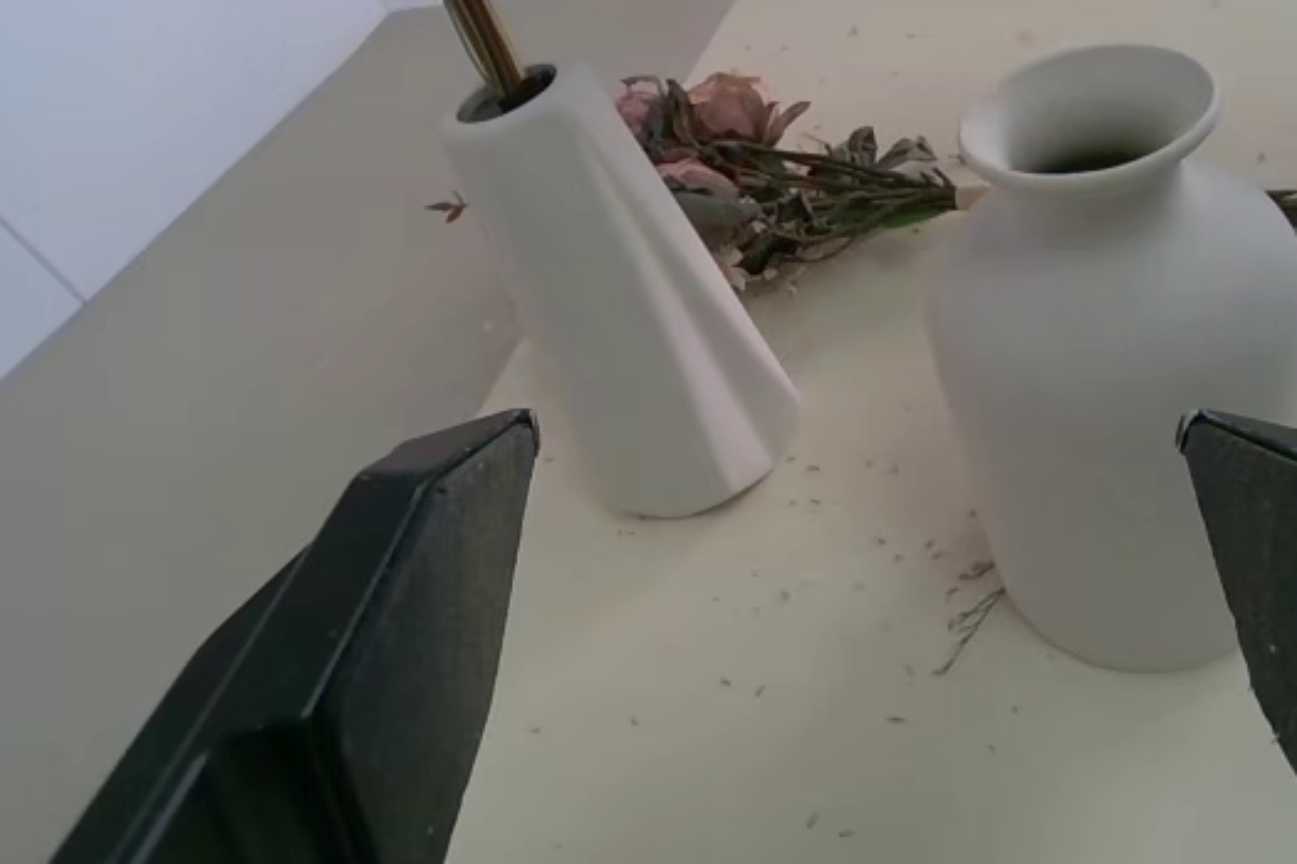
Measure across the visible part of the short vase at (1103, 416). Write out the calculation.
True size ≈ 12.9 cm
Endpoints: (1070, 652), (1156, 47)
Size in pixels = √((1156 - 1070)² + (652 - 47)²) = 611 px
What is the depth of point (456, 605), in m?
0.078
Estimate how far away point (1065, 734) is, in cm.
21.2
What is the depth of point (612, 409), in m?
0.275
